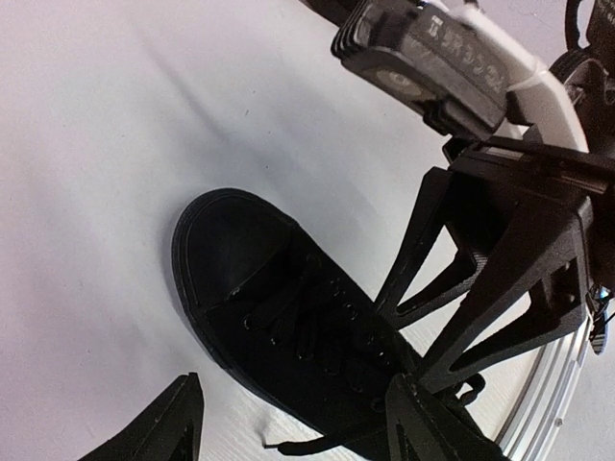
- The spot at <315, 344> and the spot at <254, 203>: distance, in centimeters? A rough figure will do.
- approximately 8 centimeters
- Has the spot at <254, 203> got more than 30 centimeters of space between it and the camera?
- no
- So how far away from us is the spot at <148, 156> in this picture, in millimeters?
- approximately 204 millimeters
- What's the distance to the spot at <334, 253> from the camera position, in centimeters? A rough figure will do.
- approximately 23 centimeters
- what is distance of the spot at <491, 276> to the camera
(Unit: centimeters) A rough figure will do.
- approximately 9 centimeters
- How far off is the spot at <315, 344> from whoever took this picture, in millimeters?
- approximately 160 millimeters
